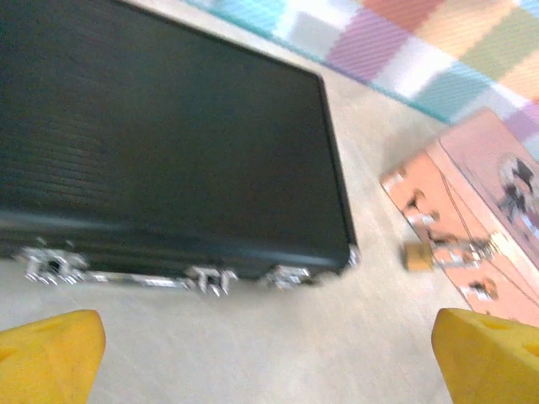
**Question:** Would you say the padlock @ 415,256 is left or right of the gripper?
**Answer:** Right.

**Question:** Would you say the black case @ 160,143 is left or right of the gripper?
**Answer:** Left.

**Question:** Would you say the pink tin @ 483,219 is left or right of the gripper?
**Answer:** Right.

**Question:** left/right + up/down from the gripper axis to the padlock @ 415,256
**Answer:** Right 16.0 cm, down 13.2 cm.

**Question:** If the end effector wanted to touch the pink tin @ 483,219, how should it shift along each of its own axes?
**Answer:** Right 21.3 cm, down 8.2 cm, forward 21.1 cm.

